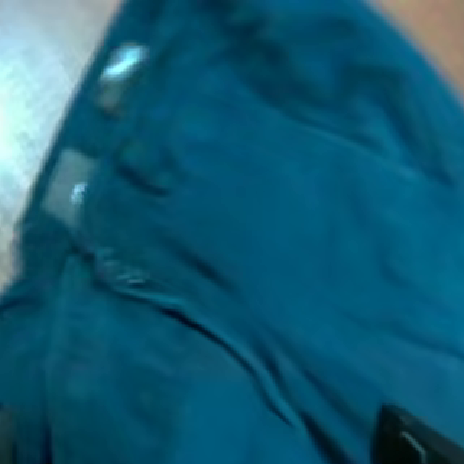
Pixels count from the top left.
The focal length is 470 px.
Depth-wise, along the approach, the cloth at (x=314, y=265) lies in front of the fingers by 18.7 cm.
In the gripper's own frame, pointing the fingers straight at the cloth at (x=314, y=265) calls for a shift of 7.3 cm to the right and 5.7 cm down.
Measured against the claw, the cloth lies right.
